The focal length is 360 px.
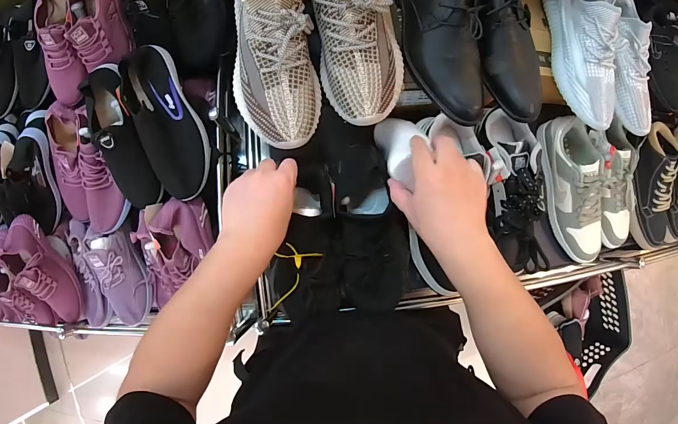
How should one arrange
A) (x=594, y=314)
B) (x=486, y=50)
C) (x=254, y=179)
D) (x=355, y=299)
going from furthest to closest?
(x=594, y=314) > (x=355, y=299) > (x=486, y=50) > (x=254, y=179)

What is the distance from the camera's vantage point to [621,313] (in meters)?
0.901

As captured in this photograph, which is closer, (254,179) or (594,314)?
(254,179)

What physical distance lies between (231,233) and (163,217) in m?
0.209

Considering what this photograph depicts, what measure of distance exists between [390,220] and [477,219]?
0.496ft

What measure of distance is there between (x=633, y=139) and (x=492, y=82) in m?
0.379

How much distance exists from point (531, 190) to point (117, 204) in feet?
2.157

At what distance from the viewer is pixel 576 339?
833 mm

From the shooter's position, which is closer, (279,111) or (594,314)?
(279,111)

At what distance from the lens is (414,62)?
1.473 feet

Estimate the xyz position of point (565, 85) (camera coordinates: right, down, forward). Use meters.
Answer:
(0.347, -0.200, 0.443)

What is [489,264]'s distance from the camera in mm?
358

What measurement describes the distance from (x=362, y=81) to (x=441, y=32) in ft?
0.452

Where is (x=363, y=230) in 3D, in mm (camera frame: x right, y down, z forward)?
(32, 25, 471)

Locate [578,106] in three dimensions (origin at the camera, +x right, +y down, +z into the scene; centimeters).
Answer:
(36.1, -16.5, 43.6)

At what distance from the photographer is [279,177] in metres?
0.393

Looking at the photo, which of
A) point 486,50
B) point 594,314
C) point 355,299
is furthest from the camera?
point 594,314

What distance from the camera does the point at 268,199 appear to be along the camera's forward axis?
0.381 m

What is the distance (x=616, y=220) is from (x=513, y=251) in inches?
9.89

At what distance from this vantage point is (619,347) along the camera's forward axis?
874mm

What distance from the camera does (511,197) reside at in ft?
1.539

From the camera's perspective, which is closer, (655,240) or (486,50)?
(486,50)

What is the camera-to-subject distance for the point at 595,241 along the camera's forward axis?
1.704 ft
